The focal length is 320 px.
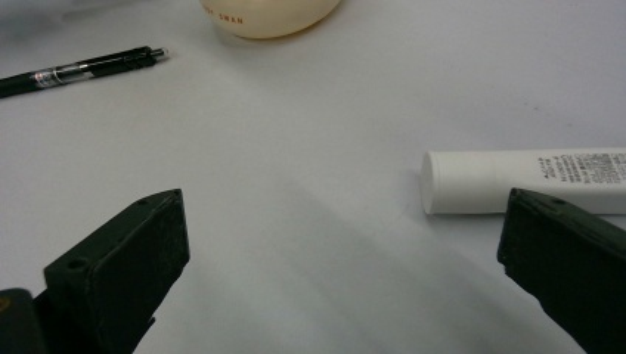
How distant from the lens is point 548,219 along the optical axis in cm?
6.7

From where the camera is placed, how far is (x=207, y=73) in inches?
8.00

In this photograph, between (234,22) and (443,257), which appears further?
(234,22)

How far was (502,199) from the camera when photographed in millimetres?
114

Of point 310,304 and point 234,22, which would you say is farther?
point 234,22

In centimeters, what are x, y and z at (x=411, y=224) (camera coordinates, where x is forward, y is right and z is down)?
(13.1, 4.0, 2.0)

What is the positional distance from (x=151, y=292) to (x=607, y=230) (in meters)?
0.09

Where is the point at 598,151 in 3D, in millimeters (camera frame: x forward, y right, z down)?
(112, 101, -9)

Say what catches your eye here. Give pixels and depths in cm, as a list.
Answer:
- white tube (517, 180): 11.1 cm

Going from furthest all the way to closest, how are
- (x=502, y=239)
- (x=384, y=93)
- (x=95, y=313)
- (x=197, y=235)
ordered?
(x=384, y=93) > (x=197, y=235) > (x=502, y=239) > (x=95, y=313)

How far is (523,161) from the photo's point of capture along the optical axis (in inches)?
4.48

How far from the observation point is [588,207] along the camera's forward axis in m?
0.11

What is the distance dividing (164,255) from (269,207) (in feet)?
0.23

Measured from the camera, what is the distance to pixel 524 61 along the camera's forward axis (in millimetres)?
165

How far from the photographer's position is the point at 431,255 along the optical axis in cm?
12.3

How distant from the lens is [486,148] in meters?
0.14

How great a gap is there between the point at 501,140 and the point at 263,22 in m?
0.14

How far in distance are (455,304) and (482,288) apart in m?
0.01
